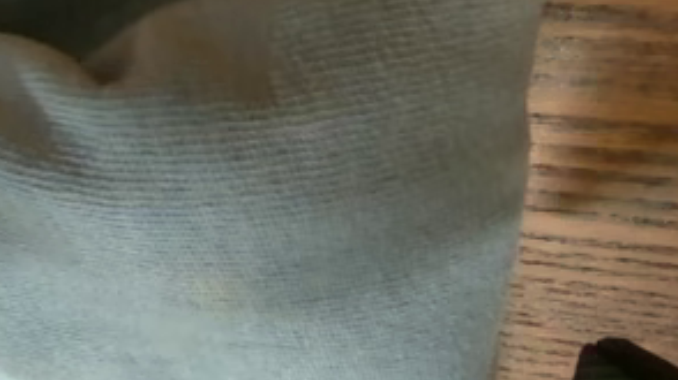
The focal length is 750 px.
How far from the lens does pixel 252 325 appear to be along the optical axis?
87mm

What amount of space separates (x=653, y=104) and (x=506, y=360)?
53 millimetres

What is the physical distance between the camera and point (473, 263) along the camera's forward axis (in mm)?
88

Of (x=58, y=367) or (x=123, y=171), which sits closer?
(x=123, y=171)

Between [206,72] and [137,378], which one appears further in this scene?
[137,378]

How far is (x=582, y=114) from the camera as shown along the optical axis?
10.7cm

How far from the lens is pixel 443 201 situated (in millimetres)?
83

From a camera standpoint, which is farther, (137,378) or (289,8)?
(137,378)

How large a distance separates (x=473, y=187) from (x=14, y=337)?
6.1 cm

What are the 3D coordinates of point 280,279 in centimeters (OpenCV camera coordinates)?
(-0.7, 1.0, 8.2)

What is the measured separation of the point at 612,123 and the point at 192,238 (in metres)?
0.061

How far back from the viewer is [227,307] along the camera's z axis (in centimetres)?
8.5

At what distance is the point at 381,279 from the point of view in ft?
0.278

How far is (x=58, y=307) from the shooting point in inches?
3.58

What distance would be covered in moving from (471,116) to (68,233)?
0.150ft

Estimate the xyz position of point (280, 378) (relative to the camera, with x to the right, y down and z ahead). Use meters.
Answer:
(-0.008, 0.023, 0.093)

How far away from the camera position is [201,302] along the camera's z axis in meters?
0.085

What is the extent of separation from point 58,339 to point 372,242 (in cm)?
4.3

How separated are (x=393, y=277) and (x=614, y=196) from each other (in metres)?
0.045

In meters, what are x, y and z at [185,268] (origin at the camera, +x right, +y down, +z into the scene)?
(-0.017, 0.008, 0.081)

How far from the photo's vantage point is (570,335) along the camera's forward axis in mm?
132
